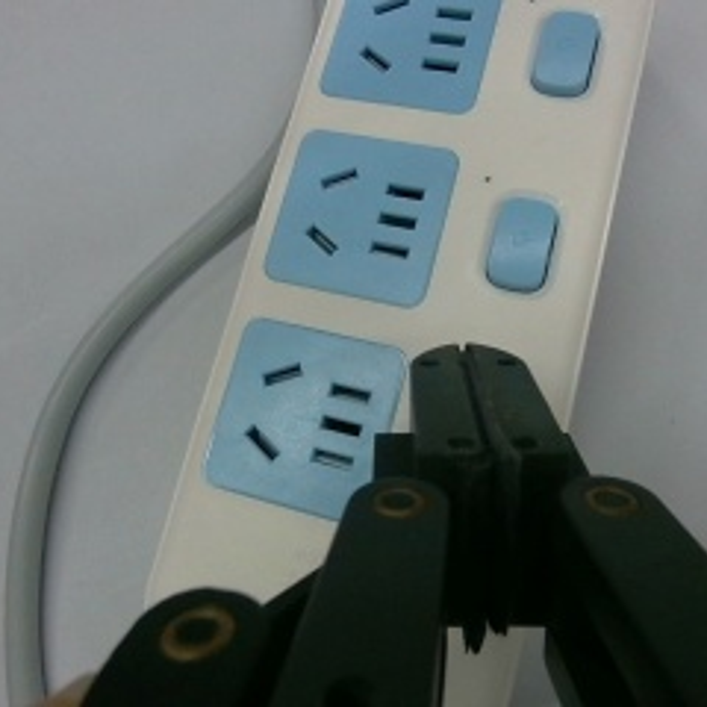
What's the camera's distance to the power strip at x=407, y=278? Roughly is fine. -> about 5 inches
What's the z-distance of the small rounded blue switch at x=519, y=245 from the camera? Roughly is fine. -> about 5 inches
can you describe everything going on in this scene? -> a white power strip with light blue socket panels and blue switches lies at an angle on a plain pale surface, with a thick grey cable curving along its left side. a dark gripper with its jaws closed reaches in from the bottom, in front of the lower part of the strip.
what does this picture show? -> a closed black gripper is held over a white power strip with blue sockets and switches, next to a grey cable.
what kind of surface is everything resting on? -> a plain, light grey surface
